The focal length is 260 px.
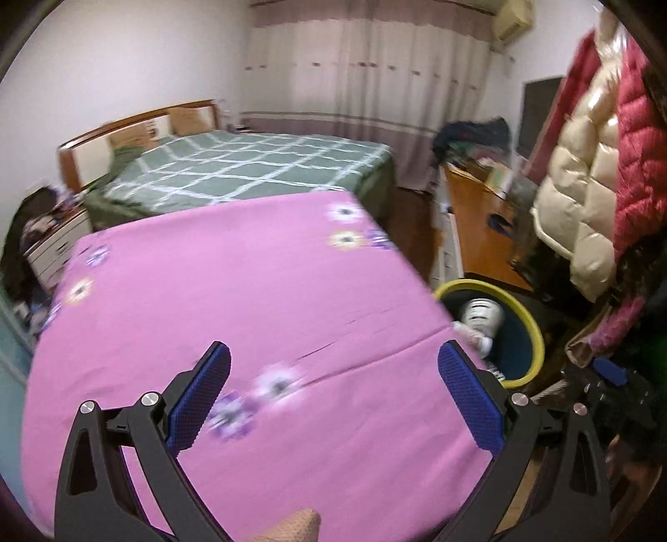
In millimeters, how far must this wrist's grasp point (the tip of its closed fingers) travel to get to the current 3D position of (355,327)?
162

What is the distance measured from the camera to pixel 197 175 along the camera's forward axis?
48.90 inches

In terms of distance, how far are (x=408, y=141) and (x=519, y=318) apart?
268.5cm

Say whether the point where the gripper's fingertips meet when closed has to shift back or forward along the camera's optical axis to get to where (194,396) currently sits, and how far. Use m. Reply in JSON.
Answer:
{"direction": "back", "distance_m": 0.057}

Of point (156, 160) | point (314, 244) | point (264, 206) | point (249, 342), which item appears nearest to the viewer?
point (249, 342)

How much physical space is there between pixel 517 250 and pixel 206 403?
0.938 meters

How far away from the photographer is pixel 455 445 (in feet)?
0.584

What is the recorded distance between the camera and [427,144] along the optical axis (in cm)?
245.5

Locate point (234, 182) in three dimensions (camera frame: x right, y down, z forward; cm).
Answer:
(-46.8, -44.7, 113.1)

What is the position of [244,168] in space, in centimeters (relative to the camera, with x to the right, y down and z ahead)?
(-50.1, -61.2, 133.5)

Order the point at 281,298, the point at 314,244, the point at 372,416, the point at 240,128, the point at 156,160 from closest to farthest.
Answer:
the point at 372,416
the point at 281,298
the point at 314,244
the point at 156,160
the point at 240,128

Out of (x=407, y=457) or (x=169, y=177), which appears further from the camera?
(x=169, y=177)

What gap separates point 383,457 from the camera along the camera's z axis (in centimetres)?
17.4

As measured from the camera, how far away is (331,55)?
2.202 meters

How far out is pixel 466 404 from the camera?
79 millimetres

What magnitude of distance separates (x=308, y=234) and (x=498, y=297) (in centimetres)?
38.6

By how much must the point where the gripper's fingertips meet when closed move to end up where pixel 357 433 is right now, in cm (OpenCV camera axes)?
(2.3, 10.4, 6.2)

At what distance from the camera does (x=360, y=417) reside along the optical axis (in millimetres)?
205

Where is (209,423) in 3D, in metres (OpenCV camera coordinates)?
(-0.109, 0.135, 0.184)

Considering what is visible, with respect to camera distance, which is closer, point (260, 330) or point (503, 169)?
point (260, 330)

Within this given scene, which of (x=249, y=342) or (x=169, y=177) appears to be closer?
(x=249, y=342)

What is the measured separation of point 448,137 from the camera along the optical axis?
1.871m

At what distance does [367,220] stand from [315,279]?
191mm

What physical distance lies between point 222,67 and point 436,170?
280.2 centimetres

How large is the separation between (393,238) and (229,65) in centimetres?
294.5

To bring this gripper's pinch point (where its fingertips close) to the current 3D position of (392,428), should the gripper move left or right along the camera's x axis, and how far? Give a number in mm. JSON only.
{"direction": "right", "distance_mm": 55}

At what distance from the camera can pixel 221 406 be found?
0.200 metres
